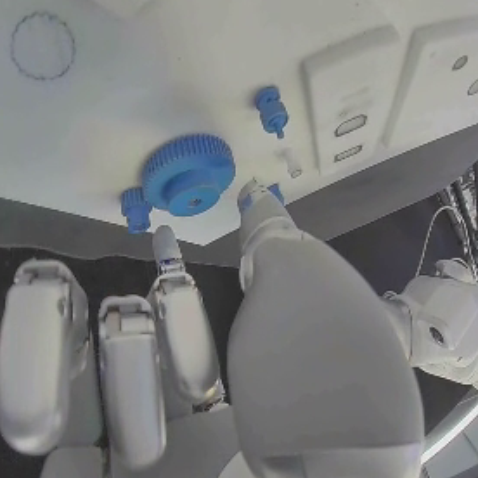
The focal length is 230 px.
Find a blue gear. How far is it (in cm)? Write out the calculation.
Position in the image: (187, 175)
Endpoints: (144, 190), (233, 161)
Size in pixels = √((233 − 144)² + (190 − 161)²) = 94 px
True size ≈ 5.5 cm
Distance = focal length × true size ÷ size in pixels = 230 × 5.5 ÷ 94 = 13.5 cm
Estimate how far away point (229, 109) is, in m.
0.113
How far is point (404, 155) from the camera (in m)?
0.212
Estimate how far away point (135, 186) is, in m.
0.145
